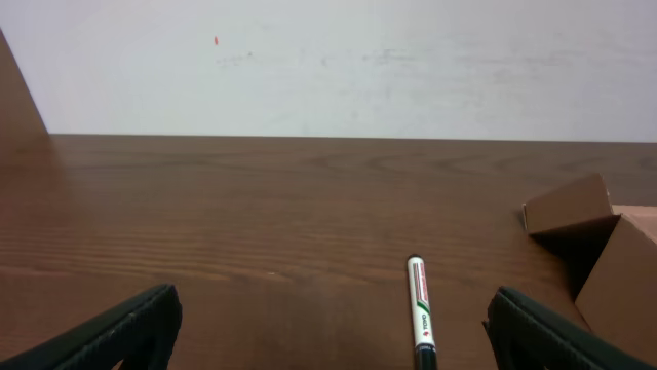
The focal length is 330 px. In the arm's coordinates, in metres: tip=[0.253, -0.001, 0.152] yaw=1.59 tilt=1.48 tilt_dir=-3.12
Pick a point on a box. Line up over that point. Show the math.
Box: pixel (571, 215)
Going straight down, the gripper lands: below the image
Gap right in the image ≈ 0.222 m
Gap up in the image ≈ 0.185 m
Image right, in the arm's axes = (cos(yaw), sin(yaw)) = (cos(1.59), sin(1.59)) = (-0.019, 1.000)
Image up, in the arm's axes = (-sin(yaw), cos(yaw)) = (-1.000, -0.019)
Move = gap right · image right + gap up · image up = 0.222 · (-0.019, 1.000) + 0.185 · (-1.000, -0.019) = (-0.189, 0.218) m
Goal = tip + move = (0.253, -0.001) + (-0.189, 0.218) = (0.064, 0.217) m
Length of the move = √((-0.189)² + 0.218²) = 0.289 m
Lined up already (within 0.02 m)? 0.289 ≥ 0.02, so no
